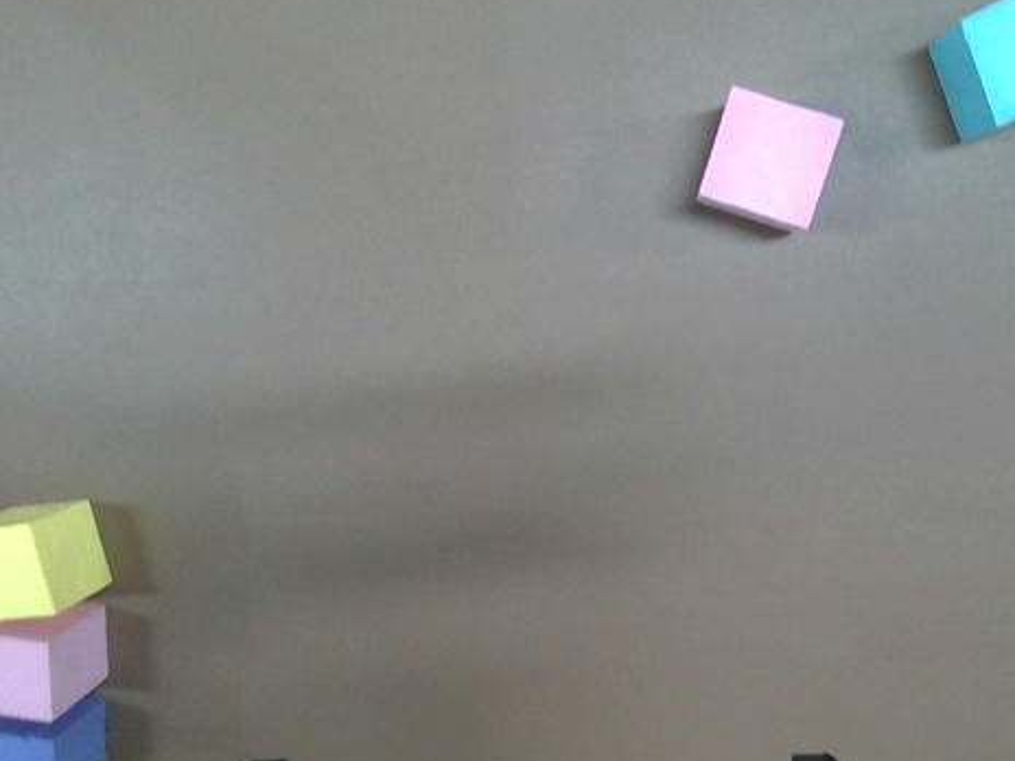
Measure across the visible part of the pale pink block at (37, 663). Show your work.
True size ≈ 6.8 cm
Endpoints: (32, 620), (44, 720)
Size in pixels = √((44 - 32)² + (720 - 620)²) = 101 px
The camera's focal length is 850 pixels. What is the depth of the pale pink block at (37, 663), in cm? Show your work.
Distance from the camera = focal length · true size / size in pixels = 850 · 6.8 / 101 = 57.2 cm
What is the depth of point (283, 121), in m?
0.52
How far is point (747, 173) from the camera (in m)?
0.45
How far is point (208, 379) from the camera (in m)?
0.56
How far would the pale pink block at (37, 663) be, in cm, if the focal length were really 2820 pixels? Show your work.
Distance from the camera = focal length · true size / size in pixels = 2820 · 6.8 / 101 = 189.9 cm
